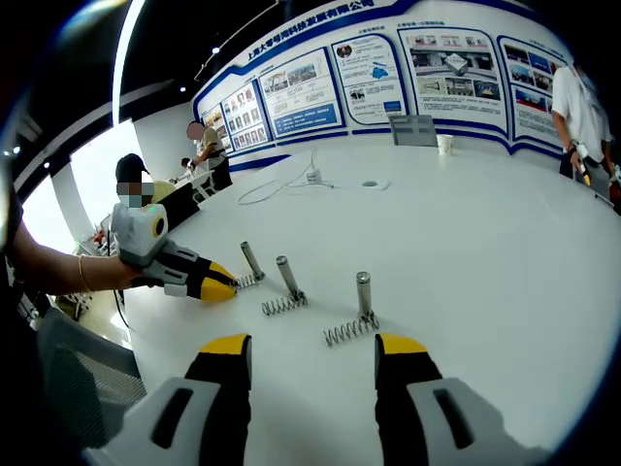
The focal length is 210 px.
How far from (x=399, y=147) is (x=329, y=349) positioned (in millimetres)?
985

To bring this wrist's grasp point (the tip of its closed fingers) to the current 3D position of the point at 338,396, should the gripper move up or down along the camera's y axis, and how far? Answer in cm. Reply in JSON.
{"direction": "down", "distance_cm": 6.5}

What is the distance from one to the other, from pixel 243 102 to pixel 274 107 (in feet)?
2.363

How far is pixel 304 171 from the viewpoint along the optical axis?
0.752 metres

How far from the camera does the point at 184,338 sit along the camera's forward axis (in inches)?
8.00

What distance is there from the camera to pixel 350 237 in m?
0.316

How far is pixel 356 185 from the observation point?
504 mm

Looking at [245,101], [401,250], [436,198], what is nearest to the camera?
[401,250]

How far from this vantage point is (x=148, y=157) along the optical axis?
2.984 meters

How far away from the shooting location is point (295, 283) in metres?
0.226

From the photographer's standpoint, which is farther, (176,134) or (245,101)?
(176,134)

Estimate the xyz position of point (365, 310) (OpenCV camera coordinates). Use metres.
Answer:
(0.048, 0.066, 0.181)

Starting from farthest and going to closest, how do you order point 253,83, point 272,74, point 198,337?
point 253,83, point 272,74, point 198,337

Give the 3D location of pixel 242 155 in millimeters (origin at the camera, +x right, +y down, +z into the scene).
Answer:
(-1351, -1579, 3422)

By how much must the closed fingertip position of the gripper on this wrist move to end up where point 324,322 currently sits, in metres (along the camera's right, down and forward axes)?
(0.007, 0.023, 0.072)

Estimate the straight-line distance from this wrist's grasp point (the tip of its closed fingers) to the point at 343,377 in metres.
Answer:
0.061

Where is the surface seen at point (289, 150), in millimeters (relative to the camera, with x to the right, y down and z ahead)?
(-361, -1305, 2772)

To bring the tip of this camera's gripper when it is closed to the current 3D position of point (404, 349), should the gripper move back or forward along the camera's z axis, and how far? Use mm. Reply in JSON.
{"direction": "back", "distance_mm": 43}

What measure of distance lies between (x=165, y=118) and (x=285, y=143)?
10.355 ft

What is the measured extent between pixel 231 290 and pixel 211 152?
2451mm

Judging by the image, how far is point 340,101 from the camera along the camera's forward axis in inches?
75.31

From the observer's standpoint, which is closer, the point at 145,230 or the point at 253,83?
the point at 145,230

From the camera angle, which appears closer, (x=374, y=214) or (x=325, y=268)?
(x=325, y=268)

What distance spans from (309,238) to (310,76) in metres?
2.470

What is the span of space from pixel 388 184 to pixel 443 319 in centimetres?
37.8

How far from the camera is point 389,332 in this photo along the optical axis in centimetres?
16.9

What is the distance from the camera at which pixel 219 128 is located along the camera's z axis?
3.309 m
